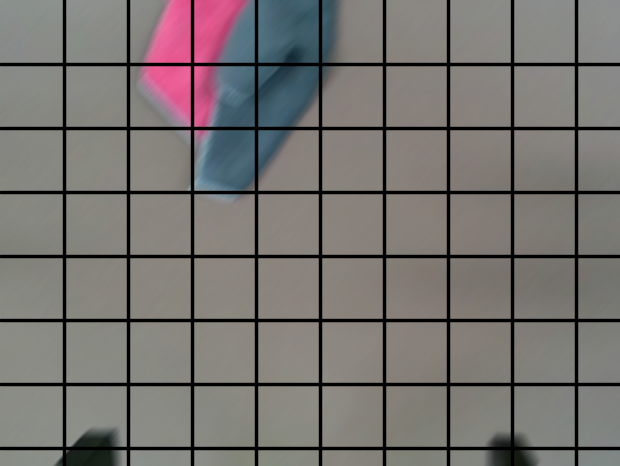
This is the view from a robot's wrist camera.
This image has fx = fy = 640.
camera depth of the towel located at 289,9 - 52 cm.
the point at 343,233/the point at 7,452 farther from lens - The point at 7,452.
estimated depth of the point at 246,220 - 61 cm.
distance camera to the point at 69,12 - 55 cm.
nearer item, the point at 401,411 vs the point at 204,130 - The point at 204,130.
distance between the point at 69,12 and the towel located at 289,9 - 19 cm.
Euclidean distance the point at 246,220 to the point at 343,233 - 9 cm.
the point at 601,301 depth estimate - 62 cm.
